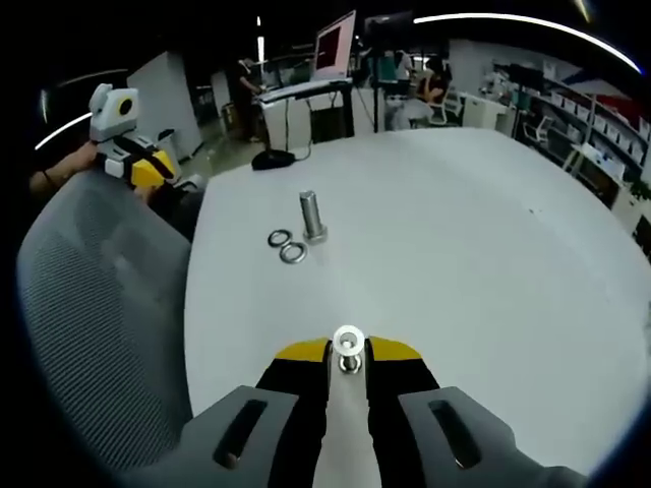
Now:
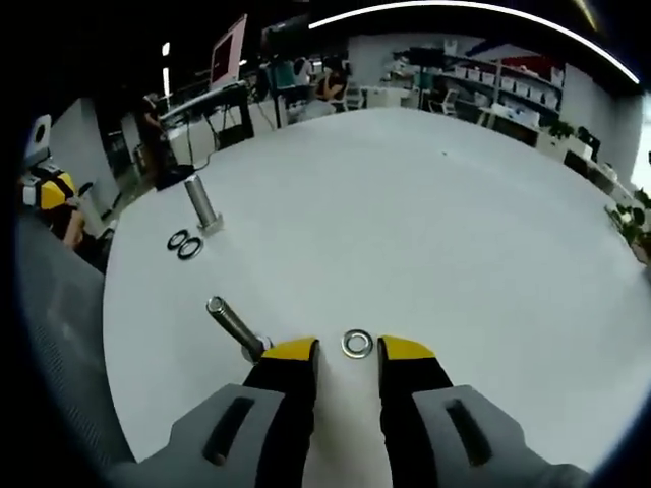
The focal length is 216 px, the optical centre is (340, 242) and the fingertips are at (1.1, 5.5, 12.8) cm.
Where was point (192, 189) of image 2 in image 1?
[306, 205]
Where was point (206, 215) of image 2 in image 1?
[314, 227]
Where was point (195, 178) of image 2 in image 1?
[312, 197]
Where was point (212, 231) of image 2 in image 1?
[316, 241]
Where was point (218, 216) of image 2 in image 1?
[324, 228]
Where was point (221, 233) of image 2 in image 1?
[325, 244]
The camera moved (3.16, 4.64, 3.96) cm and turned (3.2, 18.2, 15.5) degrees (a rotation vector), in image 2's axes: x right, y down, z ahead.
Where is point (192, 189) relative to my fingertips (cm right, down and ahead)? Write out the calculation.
Match in image 1: (306, 205)
Lens distortion: too large to triangulate
Depth ≈ 17.7 cm
Right of the camera ≈ -15.1 cm
Down from the camera ≈ -5.4 cm
From the fingertips = (right, down, depth) − fingertips = (-15.1, -5.4, 17.7) − (1.1, 5.5, 12.8) = (-16.2, -10.9, 4.9) cm
Between the fingers? no
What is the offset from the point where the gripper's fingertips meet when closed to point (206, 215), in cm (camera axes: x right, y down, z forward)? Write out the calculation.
Match in image 1: (314, 227)
Lens distortion: too large to triangulate
Depth ≈ 20.1 cm
Right of the camera ≈ -14.6 cm
Down from the camera ≈ -3.0 cm
From the fingertips = (right, down, depth) − fingertips = (-14.6, -3.0, 20.1) − (1.1, 5.5, 12.8) = (-15.7, -8.5, 7.3) cm
Between the fingers? no
